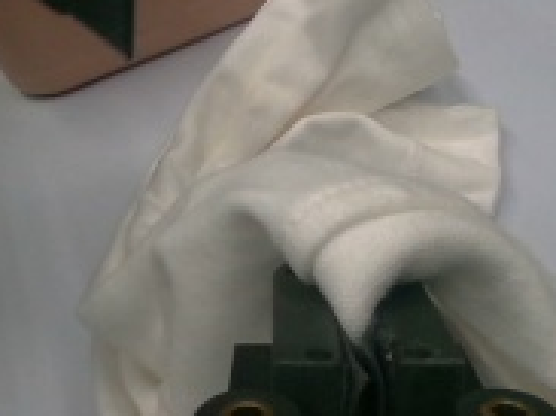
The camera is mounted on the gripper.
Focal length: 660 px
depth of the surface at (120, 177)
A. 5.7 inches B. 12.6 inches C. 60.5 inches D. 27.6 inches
B

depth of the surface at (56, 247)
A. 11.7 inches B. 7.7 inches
A

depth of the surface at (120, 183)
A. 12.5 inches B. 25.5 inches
A

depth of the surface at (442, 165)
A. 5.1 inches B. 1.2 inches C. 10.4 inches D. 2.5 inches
C

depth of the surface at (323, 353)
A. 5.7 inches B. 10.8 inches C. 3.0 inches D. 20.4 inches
C

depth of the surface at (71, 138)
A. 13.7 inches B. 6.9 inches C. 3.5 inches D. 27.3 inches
A

